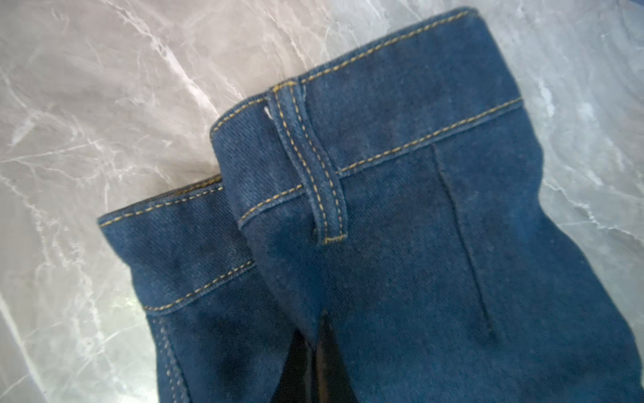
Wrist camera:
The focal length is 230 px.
Point (578, 228) sits deeper in the scene than point (96, 269), by 33 millimetres.
The range from the camera to the waistband near (400, 115) is 91 millimetres.
From the viewpoint of this photo, point (550, 349) is 105 millimetres away.
As the crow flies, the waistband near (400, 115) to point (96, 269) is 157 millimetres.
Taking depth into account, point (394, 354) and point (148, 178) are 144 millimetres apart.
Between point (565, 60) and point (148, 178), the one that comes first in depth is point (148, 178).
The direct distance between point (550, 349) and point (558, 267) works out to 35 millimetres.
